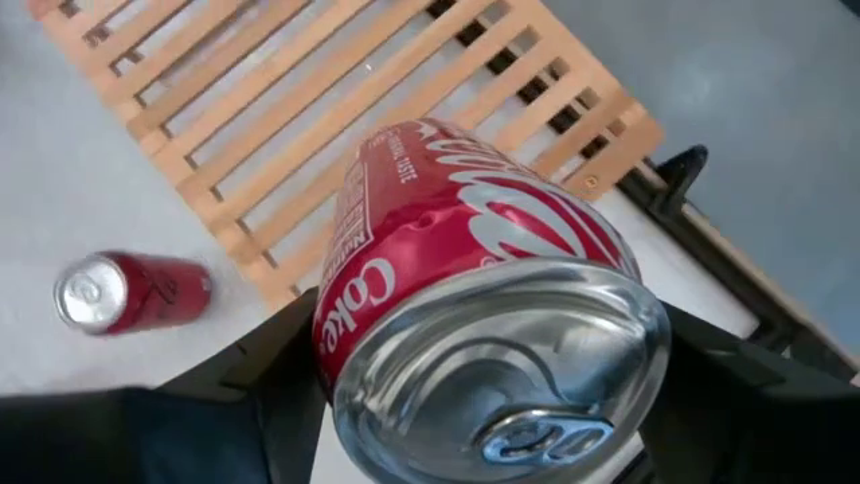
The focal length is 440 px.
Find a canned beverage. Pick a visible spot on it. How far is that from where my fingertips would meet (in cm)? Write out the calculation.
Where the fingertips would meet: at (471, 317), depth ≈ 10.9 cm
Canned beverage: at (470, 291), depth ≈ 6.7 cm
Ahead = object depth - fingertip depth = 6.7 - 10.9 = -4.2 cm
Right of the fingertips ≈ -0.4 cm
Down from the fingertips ≈ -1.1 cm
Distance = sqrt(ahead^2 + right^2 + down^2) = sqrt((-4.2)^2 + (-0.4)^2 + (-1.1)^2) = 4.4 cm
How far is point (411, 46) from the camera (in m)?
0.282
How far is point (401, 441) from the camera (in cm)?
7.6
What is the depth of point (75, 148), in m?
0.460
